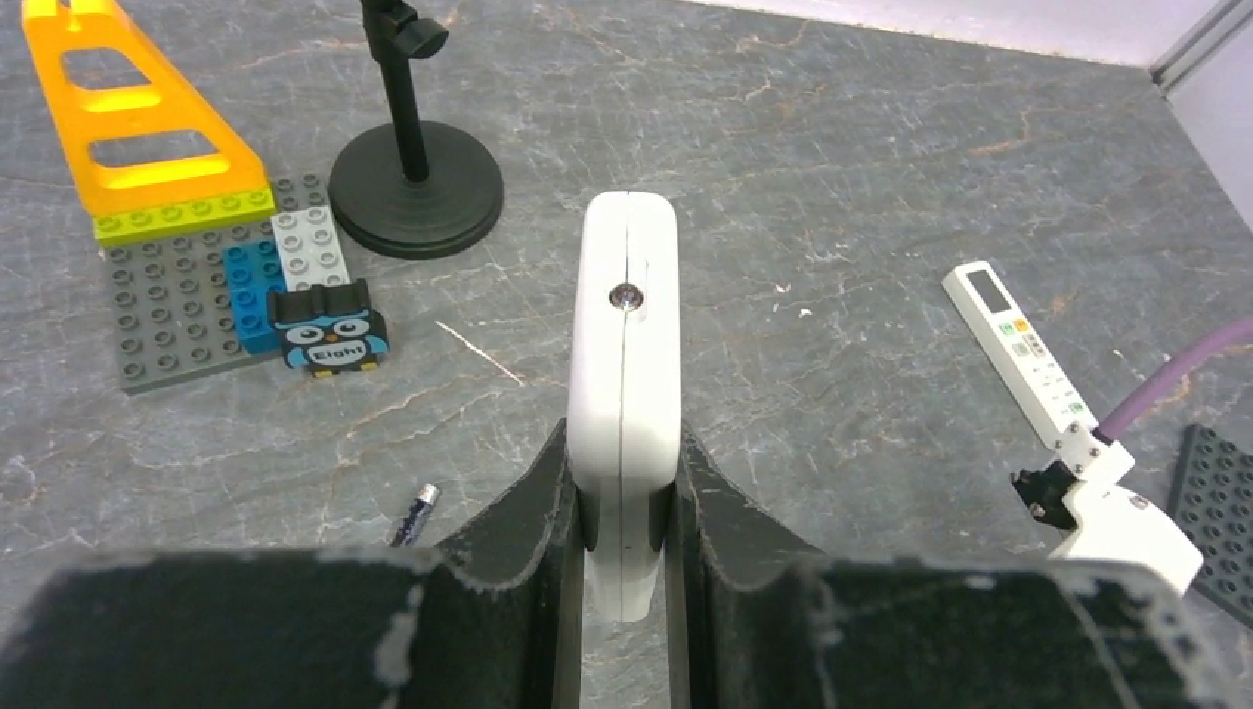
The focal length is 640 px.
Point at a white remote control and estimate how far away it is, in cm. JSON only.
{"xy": [1051, 402], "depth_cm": 44.4}
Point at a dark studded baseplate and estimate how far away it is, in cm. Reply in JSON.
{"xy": [1212, 494], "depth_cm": 44.4}
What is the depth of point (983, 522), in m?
0.411
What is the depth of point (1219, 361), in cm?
52.4
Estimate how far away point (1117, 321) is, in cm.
52.2
